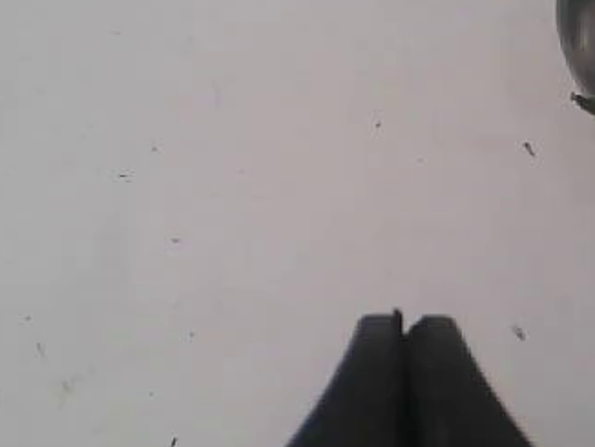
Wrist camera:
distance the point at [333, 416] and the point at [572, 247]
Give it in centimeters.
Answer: about 19.2 cm
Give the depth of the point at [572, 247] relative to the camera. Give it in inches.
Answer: about 10.5 in
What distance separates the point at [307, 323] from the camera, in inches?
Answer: about 10.2 in
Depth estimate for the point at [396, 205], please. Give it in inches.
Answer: about 11.2 in
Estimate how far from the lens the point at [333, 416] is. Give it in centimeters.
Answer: about 9.1 cm
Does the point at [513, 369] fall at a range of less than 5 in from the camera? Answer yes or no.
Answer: no
